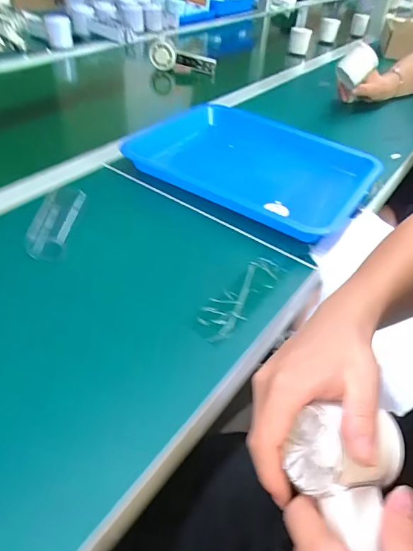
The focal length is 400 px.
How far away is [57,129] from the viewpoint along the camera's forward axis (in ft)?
3.70

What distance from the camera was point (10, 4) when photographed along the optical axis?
3.769 ft

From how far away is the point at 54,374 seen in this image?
46.9 centimetres

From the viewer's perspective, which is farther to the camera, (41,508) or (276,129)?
(276,129)

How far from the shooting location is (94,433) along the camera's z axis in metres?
0.47

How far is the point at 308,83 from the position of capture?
1018 mm

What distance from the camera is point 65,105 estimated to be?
1.08m

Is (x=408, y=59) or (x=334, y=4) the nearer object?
(x=408, y=59)

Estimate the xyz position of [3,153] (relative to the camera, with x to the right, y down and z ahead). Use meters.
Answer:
(-0.529, -0.316, 1.093)

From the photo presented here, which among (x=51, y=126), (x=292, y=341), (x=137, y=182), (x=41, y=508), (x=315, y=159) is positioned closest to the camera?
(x=292, y=341)

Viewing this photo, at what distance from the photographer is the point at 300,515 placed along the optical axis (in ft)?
0.77

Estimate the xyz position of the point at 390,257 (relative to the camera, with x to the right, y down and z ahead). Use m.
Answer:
(0.161, -0.016, 0.349)

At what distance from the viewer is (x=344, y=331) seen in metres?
0.28

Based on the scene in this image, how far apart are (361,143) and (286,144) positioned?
1.417 ft

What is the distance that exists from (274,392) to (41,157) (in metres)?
1.09

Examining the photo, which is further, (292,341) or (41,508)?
(41,508)

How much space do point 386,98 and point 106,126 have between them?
719 millimetres

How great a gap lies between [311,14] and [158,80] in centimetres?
159.2

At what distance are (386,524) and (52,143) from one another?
1.17 m

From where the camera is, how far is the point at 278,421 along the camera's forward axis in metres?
0.24

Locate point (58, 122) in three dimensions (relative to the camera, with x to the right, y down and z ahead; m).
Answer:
(-0.392, -0.407, 1.112)

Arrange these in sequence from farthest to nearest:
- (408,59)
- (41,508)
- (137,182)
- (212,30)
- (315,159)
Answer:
(212,30), (408,59), (315,159), (137,182), (41,508)

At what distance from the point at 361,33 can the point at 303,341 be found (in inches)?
62.59
